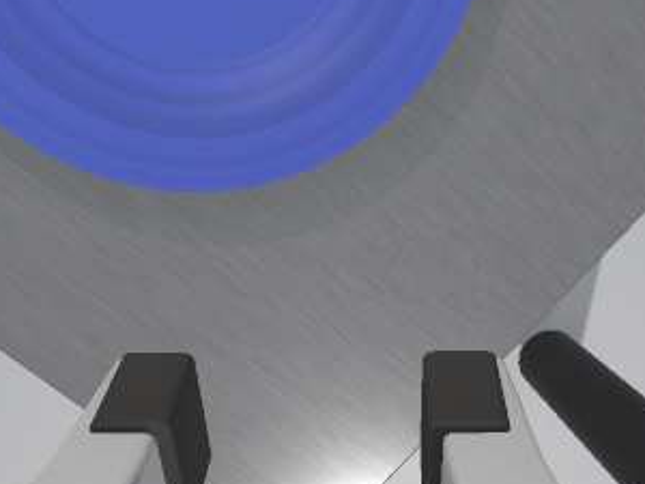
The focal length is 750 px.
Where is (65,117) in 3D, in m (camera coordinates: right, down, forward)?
(-0.112, -0.054, 0.343)

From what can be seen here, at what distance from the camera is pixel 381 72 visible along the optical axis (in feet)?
1.142

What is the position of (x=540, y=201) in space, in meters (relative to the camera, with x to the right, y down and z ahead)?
(0.112, -0.021, 0.383)

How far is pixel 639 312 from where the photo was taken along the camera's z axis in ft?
3.472

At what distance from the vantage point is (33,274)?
373 mm

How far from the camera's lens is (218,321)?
383mm

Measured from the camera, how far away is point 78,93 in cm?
34.6

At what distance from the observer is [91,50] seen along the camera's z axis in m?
0.349

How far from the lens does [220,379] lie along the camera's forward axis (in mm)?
389

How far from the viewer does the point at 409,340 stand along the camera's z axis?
15.45 inches

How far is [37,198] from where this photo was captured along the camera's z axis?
36.6cm
